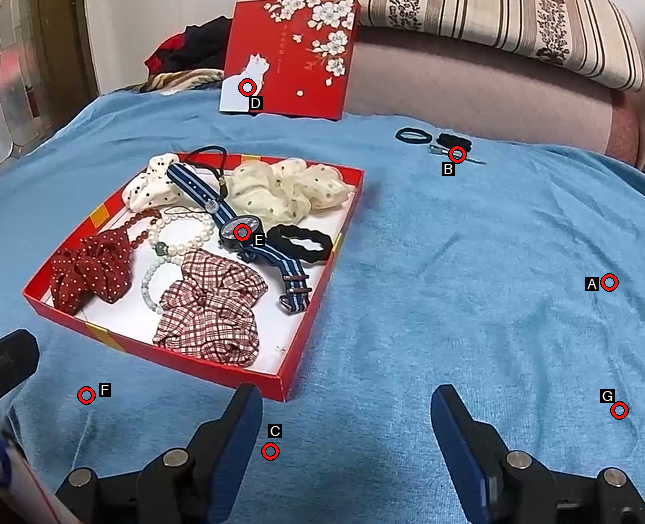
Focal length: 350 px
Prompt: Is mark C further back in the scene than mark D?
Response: no

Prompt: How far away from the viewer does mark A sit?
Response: The depth is 27.3 centimeters.

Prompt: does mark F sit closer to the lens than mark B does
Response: yes

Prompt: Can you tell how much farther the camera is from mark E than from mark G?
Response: Just about 12.7 centimeters.

